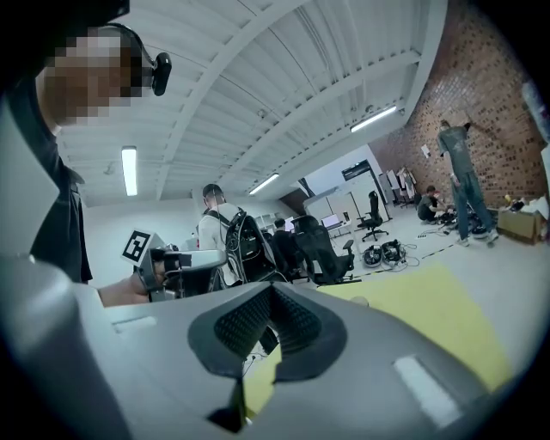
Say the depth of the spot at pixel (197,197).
I'd say 3138 millimetres.
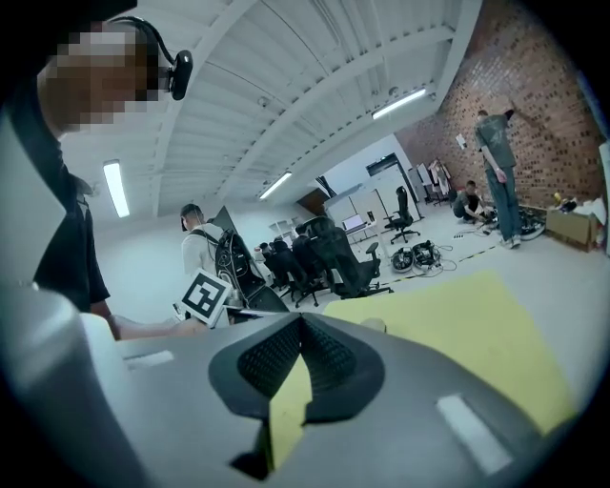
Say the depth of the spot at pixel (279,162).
I'd say 3258 millimetres.
